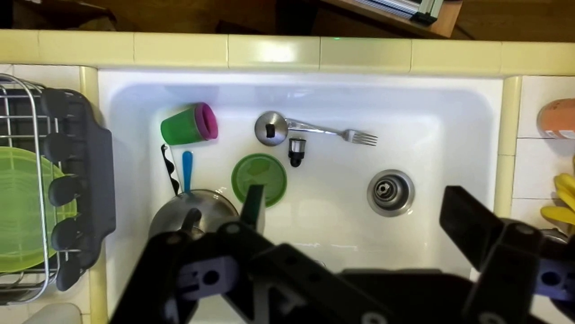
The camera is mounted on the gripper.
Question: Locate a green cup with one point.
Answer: (182, 125)

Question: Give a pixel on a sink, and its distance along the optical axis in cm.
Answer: (324, 207), 76.9 cm

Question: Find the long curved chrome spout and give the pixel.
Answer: I can't see the long curved chrome spout here.

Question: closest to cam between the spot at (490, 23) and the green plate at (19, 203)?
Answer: The green plate at (19, 203)

